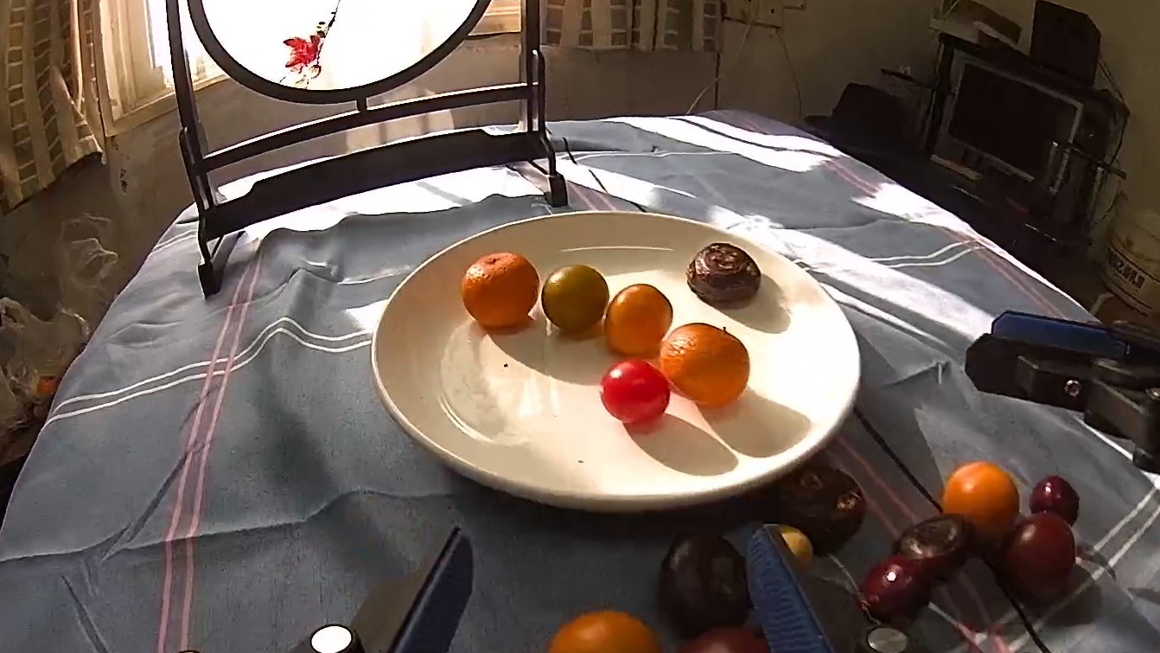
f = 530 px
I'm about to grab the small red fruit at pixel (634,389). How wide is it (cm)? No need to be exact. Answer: I'd put it at 3 cm.
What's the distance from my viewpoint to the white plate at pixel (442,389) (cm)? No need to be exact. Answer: I'd say 26 cm.
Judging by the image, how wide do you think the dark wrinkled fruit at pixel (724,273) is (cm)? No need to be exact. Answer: Roughly 5 cm.
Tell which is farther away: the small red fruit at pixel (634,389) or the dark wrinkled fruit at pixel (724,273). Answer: The dark wrinkled fruit is the farther one.
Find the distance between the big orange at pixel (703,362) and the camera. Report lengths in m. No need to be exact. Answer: 0.24 m or so.
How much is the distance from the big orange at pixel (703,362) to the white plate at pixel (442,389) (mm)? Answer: Roughly 130 mm.
